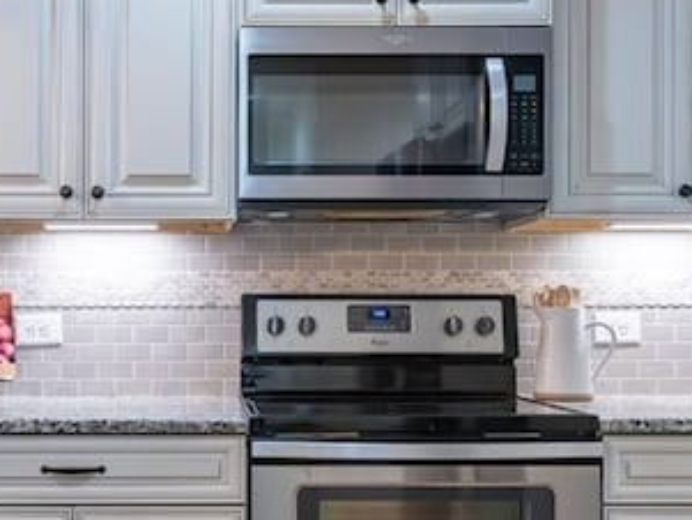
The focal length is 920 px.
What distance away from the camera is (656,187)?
2.43 metres

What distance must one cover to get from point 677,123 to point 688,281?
53cm

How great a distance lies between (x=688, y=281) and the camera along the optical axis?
2.74 m

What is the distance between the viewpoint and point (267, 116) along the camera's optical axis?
2269mm

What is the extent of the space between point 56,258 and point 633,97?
5.17 feet

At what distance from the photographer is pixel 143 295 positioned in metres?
2.55

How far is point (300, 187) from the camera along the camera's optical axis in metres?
2.26

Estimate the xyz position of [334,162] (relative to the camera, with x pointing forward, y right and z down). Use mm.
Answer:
(2284, -32, -237)

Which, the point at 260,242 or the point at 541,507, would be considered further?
the point at 260,242

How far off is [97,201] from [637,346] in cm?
156

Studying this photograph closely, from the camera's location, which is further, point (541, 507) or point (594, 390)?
point (594, 390)

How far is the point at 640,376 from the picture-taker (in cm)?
271

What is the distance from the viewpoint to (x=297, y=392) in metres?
2.50

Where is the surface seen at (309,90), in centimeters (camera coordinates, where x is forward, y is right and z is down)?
(229, -9, -41)

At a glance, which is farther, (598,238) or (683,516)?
(598,238)

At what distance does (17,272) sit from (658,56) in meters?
1.78

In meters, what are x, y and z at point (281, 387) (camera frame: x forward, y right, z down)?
(2.50, -0.18, 0.35)

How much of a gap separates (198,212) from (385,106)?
0.52 meters

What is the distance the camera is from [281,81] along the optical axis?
2.28m

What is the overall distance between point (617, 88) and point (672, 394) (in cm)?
89

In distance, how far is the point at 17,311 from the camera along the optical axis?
251cm
